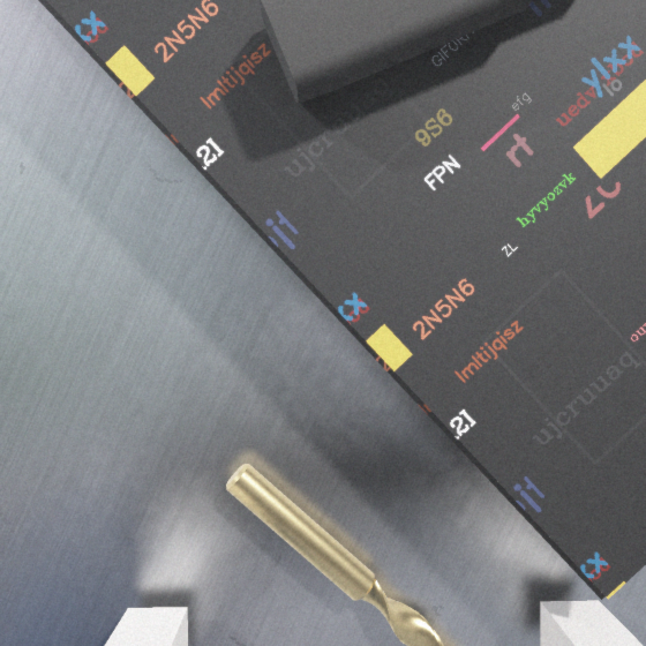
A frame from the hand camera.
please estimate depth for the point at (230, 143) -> 110 millimetres
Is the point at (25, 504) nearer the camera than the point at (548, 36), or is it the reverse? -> the point at (548, 36)
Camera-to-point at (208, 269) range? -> 131 millimetres
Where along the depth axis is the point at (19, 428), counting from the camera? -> 132 millimetres
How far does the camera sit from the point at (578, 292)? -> 114 millimetres
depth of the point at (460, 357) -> 114 millimetres
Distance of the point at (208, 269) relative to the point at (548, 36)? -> 76 millimetres
